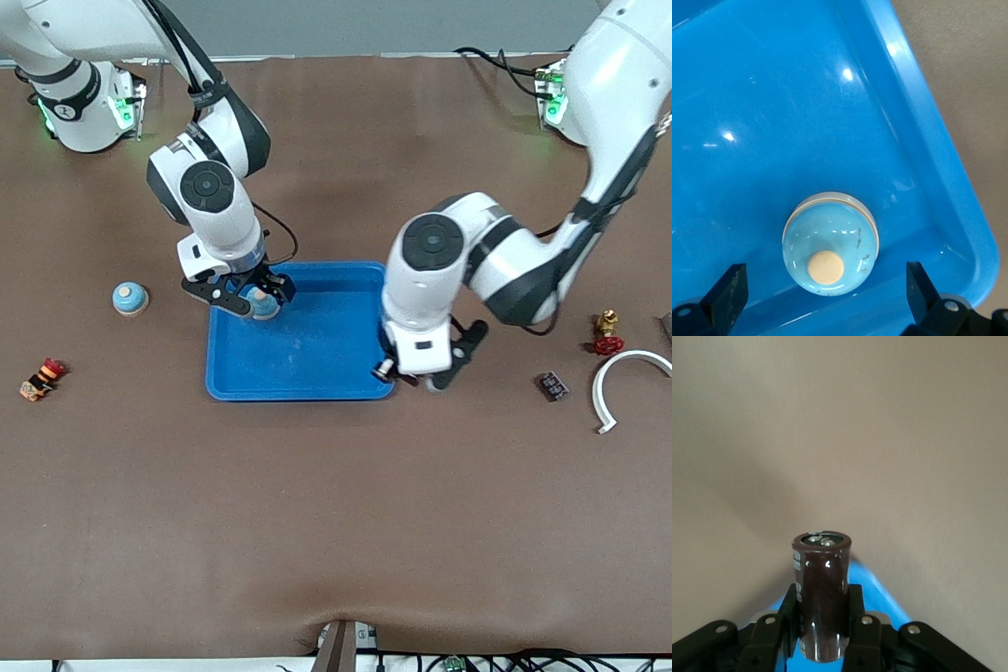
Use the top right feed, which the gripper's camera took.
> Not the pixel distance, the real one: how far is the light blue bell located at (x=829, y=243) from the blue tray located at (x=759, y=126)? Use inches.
~3.5 in.
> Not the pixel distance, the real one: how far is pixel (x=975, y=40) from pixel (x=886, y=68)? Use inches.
~2.7 in.
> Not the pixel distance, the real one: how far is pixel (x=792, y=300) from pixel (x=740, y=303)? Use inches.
~2.7 in.
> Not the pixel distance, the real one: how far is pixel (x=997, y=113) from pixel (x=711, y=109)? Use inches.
~7.5 in.
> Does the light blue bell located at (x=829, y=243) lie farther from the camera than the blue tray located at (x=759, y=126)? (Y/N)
N.
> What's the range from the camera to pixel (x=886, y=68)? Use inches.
~5.8 in.
